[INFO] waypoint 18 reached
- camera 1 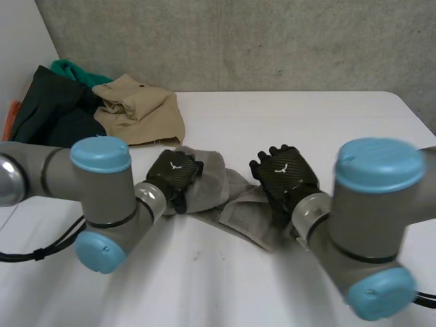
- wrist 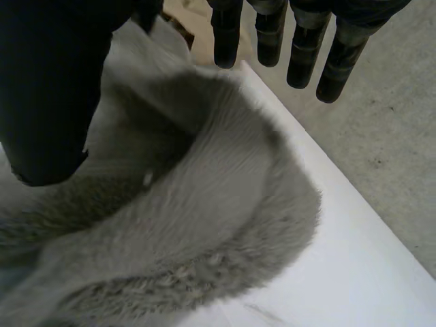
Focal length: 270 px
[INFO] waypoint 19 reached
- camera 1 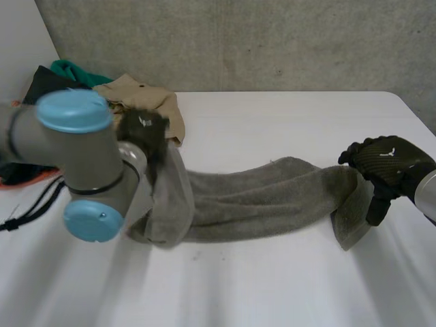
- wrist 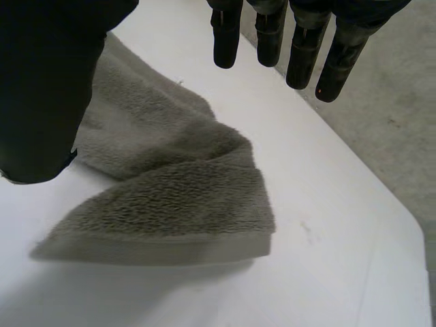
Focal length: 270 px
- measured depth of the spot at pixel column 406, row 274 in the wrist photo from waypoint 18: 18.6 inches.
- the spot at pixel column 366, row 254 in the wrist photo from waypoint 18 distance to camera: 16.3 inches.
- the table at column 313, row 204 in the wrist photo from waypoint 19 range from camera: 16.0 inches.
